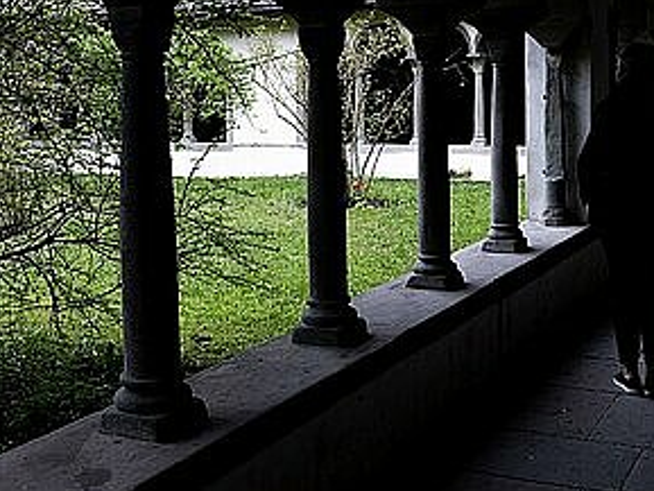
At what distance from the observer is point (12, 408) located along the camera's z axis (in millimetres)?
4688

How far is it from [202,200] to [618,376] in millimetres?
1985

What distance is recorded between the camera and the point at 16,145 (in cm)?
385

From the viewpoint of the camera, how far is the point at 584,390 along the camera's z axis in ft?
13.7

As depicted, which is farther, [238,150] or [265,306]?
[238,150]

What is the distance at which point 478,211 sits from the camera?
10751 mm

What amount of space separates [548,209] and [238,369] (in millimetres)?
3255

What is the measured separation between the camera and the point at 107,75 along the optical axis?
12.9 feet

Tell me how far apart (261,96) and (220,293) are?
28.1ft

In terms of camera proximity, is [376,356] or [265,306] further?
[265,306]

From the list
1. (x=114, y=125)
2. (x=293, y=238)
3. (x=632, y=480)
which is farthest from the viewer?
(x=293, y=238)

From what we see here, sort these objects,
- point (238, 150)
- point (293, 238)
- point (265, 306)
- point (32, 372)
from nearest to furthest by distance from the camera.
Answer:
point (32, 372) < point (265, 306) < point (293, 238) < point (238, 150)

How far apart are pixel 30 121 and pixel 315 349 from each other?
4.84ft

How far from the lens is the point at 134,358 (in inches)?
101

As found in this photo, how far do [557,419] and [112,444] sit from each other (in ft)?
6.53

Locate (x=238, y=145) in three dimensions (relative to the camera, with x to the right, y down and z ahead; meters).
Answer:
(-1.39, -1.59, 15.65)

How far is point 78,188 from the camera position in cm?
403

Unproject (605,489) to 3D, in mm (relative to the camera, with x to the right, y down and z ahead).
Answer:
(900, 788, 3152)

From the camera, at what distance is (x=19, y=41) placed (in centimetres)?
367

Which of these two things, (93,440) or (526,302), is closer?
(93,440)

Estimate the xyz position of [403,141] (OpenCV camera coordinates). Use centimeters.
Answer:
(137, -185, 1723)

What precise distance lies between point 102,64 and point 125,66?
147cm

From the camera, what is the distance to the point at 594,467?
3339mm
